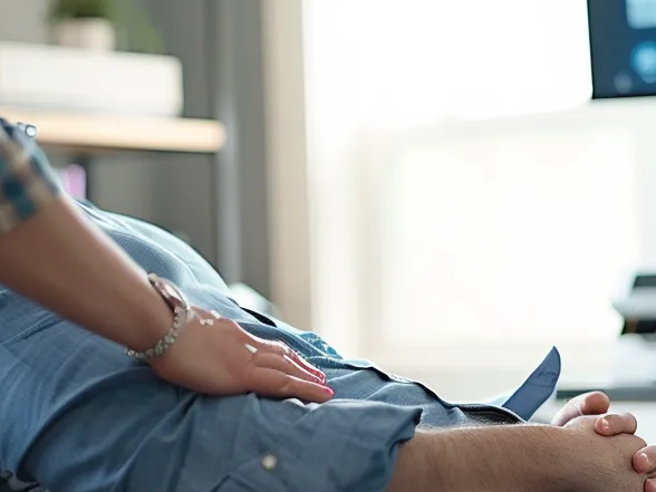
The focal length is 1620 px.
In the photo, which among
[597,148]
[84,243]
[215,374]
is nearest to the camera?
[84,243]

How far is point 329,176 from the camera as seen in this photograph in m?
3.47

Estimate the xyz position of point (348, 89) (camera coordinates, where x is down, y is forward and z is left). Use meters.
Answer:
(-0.34, 3.55, -0.04)

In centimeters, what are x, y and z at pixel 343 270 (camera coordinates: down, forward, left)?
(5, 350, -3)

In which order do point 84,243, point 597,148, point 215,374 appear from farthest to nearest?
point 597,148
point 215,374
point 84,243

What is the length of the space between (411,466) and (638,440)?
11.9 inches

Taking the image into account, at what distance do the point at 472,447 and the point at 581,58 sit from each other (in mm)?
2015

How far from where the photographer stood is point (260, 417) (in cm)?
124

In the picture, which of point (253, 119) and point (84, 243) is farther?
point (253, 119)

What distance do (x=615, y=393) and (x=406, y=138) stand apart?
3.69 feet

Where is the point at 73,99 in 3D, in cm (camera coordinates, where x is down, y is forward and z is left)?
(-27, 296, 47)

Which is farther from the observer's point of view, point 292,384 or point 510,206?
point 510,206

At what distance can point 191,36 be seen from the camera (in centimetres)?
353

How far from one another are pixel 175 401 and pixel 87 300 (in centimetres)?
27

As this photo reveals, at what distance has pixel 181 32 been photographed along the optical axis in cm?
355

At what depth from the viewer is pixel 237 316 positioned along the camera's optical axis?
1.58m

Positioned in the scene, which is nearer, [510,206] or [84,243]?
[84,243]

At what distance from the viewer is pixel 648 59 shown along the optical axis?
8.82 feet

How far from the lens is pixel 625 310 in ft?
8.79

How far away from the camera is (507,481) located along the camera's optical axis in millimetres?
1336

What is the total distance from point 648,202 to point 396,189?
24.2 inches

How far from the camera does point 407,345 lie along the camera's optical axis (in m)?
3.46

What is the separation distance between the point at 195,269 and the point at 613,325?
1622 millimetres
